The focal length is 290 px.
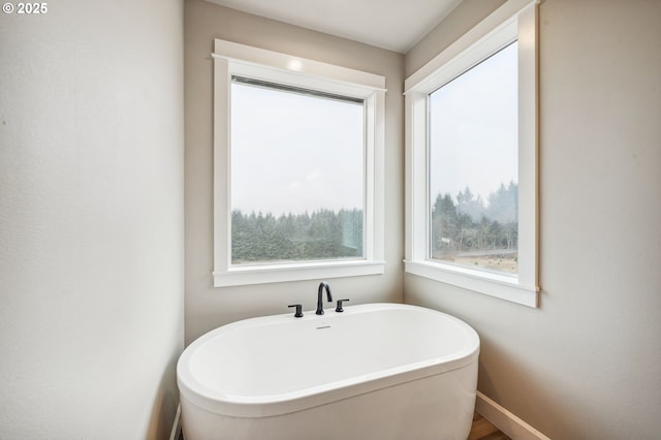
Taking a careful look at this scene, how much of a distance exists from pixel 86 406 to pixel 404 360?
1.84m

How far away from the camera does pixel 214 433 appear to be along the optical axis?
1090 mm

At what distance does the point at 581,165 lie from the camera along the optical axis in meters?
1.31

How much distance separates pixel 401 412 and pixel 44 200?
1.44m

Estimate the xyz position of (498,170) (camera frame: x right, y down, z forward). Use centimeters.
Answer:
(108, -32, 184)

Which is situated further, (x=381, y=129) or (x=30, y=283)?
(x=381, y=129)

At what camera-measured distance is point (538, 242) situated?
4.88ft

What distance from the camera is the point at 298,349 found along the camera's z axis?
1.86 metres

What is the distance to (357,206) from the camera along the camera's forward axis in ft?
8.19

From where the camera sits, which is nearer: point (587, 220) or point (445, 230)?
point (587, 220)

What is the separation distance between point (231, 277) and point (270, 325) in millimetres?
433

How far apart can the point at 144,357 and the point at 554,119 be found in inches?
82.8

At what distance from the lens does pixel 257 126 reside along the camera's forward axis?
218 cm

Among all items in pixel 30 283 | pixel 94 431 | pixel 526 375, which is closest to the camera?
pixel 30 283

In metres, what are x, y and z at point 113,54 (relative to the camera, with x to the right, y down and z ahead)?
(-0.62, -0.47, 0.82)

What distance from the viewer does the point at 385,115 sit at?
2.44 metres

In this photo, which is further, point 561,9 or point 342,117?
point 342,117

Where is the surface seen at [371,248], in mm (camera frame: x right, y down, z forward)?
(348, 242, 2438)

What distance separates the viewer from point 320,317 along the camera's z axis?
6.40 ft

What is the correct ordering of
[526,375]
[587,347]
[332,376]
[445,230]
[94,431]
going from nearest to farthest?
[94,431]
[587,347]
[526,375]
[332,376]
[445,230]

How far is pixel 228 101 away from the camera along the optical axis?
6.50 ft

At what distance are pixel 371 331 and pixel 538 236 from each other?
1.21m

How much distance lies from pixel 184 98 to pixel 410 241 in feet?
6.51
